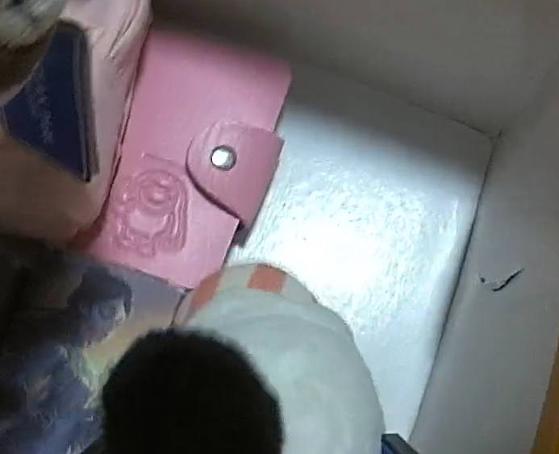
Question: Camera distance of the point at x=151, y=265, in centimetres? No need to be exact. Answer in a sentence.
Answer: From the lens, the point at x=151, y=265 is about 22 cm away.

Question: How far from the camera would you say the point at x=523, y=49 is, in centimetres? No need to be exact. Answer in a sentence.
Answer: Looking through the camera, the point at x=523, y=49 is about 20 cm away.

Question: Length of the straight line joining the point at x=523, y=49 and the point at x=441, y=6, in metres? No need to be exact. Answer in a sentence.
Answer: From the point at x=523, y=49 to the point at x=441, y=6 it is 0.03 m.

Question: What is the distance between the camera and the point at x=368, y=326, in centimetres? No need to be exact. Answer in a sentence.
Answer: Looking through the camera, the point at x=368, y=326 is about 23 cm away.

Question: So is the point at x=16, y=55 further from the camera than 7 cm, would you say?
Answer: Yep

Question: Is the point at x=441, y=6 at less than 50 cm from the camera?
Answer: Yep

